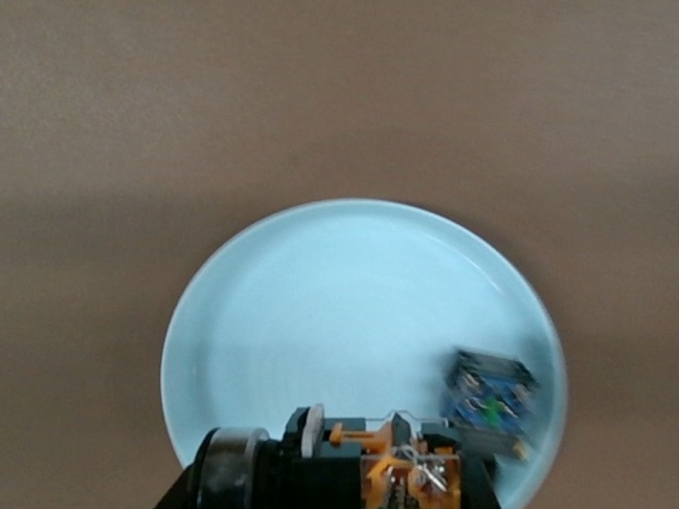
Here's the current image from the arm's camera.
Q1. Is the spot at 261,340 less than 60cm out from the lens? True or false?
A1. true

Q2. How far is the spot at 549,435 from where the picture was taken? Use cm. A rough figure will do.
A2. That's 24cm.

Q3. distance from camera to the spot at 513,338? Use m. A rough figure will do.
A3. The spot at 513,338 sits about 0.25m away.

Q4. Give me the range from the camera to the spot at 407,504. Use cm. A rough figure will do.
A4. That's 12cm.

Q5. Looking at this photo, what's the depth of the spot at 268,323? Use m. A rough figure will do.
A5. Around 0.26m.

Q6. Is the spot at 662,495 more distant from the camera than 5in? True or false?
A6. true

